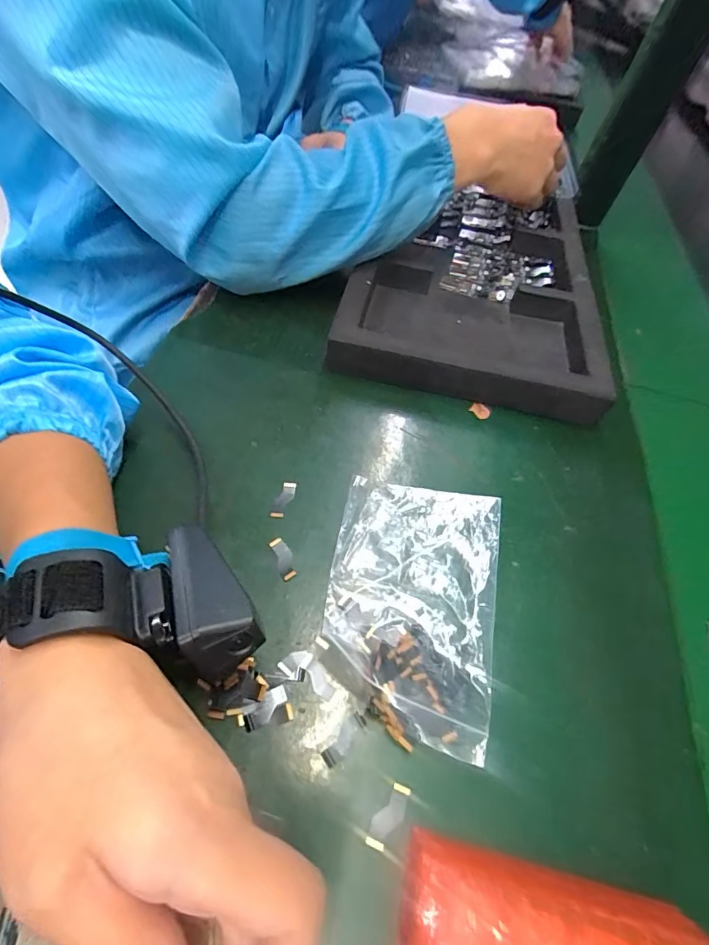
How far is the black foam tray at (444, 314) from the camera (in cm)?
45.9
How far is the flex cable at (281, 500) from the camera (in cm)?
29.4
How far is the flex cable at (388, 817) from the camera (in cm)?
20.4
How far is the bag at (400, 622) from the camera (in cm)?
26.0
